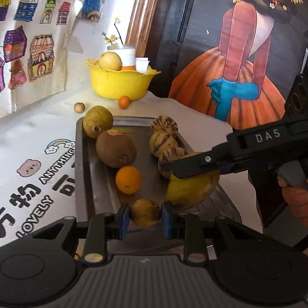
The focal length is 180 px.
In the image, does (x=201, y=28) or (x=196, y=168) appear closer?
(x=196, y=168)

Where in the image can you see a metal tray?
(87, 166)

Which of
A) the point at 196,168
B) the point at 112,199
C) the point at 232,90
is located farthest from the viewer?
the point at 232,90

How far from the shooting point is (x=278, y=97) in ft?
2.226

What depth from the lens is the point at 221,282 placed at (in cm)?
4.3

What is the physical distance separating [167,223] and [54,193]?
0.152m

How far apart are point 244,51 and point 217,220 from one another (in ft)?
2.681

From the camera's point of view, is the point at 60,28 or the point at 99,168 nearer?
the point at 99,168

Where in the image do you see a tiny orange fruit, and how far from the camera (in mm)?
[124,102], 431 mm

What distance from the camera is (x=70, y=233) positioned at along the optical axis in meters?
0.076

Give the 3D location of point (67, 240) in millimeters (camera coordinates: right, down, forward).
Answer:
(-41, 41, 69)

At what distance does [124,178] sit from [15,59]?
0.970 feet

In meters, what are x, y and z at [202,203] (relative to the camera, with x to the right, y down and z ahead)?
(0.068, 0.069, 0.234)

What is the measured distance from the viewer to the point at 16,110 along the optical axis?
258 millimetres

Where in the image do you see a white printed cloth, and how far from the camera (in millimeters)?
(13,154), 213 millimeters

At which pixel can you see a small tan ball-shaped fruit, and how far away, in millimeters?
(79, 107), 363 millimeters

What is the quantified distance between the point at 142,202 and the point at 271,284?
0.385 feet

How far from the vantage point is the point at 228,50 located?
63.3 centimetres

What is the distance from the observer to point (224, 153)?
138 millimetres

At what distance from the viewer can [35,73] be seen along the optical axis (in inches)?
10.85

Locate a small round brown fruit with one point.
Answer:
(145, 212)

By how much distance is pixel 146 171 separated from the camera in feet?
0.863

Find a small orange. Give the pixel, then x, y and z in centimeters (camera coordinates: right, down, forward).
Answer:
(128, 179), at (-3.0, 2.9, 20.3)
